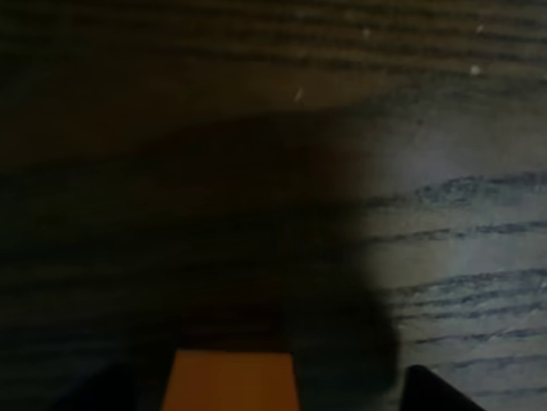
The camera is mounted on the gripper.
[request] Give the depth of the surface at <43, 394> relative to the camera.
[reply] Maybe 10 cm.
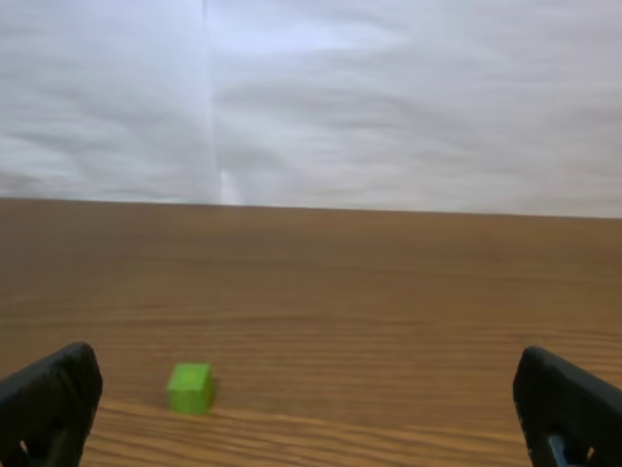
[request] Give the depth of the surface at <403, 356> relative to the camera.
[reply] Maybe 37 cm.
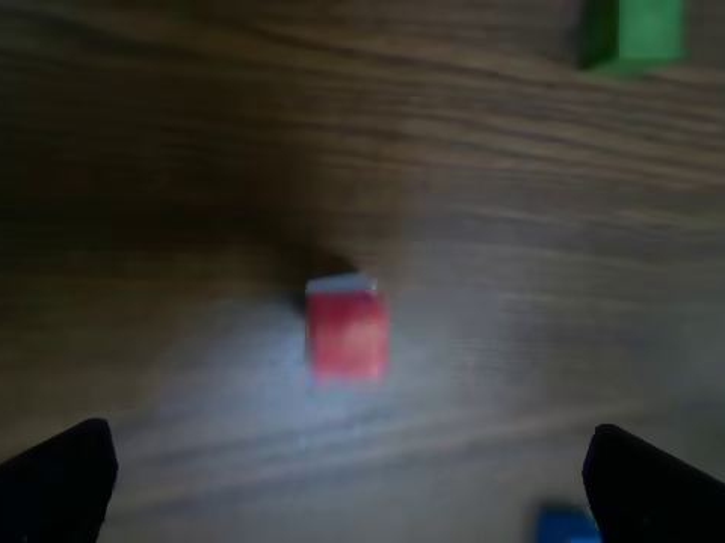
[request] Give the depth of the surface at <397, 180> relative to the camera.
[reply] Maybe 22 cm.
